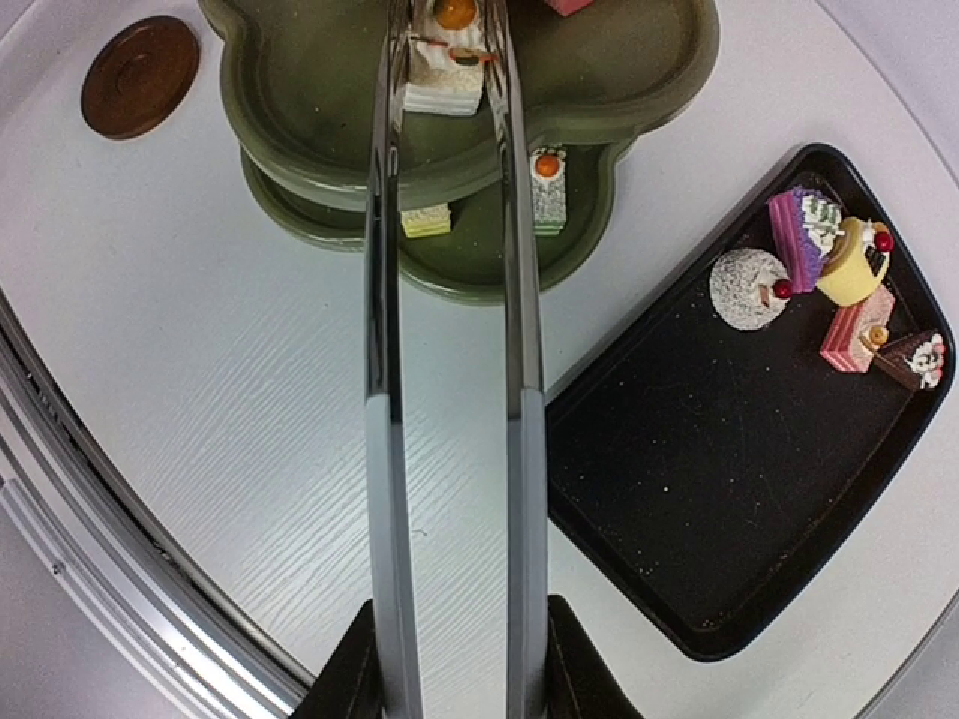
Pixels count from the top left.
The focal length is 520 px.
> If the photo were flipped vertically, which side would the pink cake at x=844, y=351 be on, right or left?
right
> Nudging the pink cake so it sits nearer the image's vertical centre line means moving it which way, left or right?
left
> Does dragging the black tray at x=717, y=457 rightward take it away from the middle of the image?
yes
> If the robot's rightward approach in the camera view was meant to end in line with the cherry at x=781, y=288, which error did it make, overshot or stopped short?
stopped short
